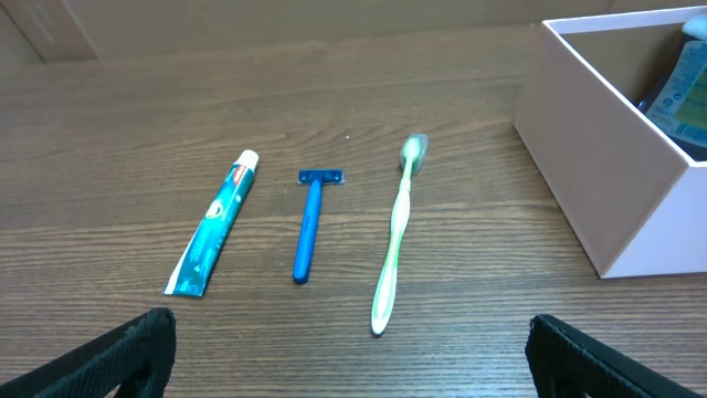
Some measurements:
Seen from the wrist camera, the green toothbrush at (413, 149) is offset from the fingertips by 2.1 in to the right.
Measured from the camera, the green toothbrush is 12.8 in away.
